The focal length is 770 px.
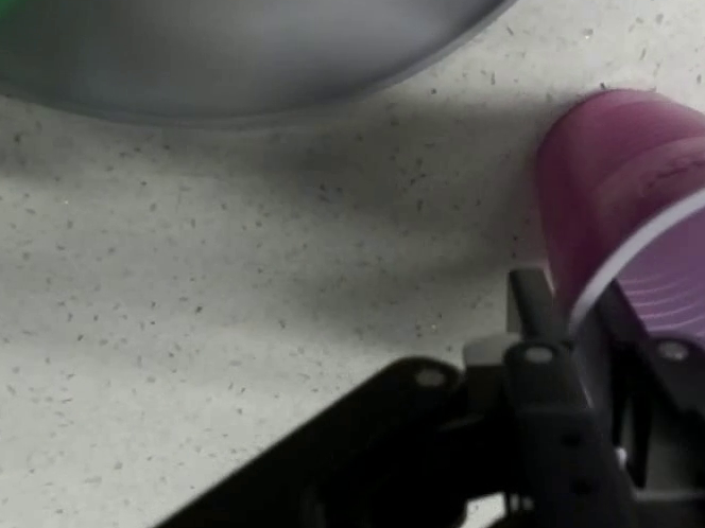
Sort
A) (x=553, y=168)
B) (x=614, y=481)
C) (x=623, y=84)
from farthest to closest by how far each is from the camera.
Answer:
(x=623, y=84)
(x=553, y=168)
(x=614, y=481)

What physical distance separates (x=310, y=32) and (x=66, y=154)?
0.295 feet

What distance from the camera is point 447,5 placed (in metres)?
0.222

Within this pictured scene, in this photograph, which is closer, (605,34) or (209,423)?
(605,34)

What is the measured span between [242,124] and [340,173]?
0.039 m

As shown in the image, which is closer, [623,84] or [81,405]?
[623,84]

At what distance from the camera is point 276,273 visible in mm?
278

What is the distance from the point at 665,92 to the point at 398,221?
0.324 feet

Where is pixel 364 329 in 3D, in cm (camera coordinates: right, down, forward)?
(0.5, 2.4, 29.0)

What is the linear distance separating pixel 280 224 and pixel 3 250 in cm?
9.3

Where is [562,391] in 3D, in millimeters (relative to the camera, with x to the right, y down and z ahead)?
(30, 18, 109)

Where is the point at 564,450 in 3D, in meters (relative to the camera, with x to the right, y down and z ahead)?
(0.026, 0.023, 0.093)

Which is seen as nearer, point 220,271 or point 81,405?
point 220,271

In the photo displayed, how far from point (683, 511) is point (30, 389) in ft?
0.869

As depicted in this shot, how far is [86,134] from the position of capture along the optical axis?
253mm

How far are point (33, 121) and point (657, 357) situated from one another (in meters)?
0.206

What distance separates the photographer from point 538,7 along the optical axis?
0.233 m

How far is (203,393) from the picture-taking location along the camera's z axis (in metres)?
0.304

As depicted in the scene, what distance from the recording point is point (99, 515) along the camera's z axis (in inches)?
13.14

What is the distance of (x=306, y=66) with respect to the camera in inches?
9.12

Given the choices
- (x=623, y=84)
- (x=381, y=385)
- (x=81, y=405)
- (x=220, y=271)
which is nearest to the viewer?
(x=381, y=385)

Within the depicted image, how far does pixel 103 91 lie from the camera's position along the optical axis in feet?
0.774

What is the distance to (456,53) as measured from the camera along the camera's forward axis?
240 millimetres
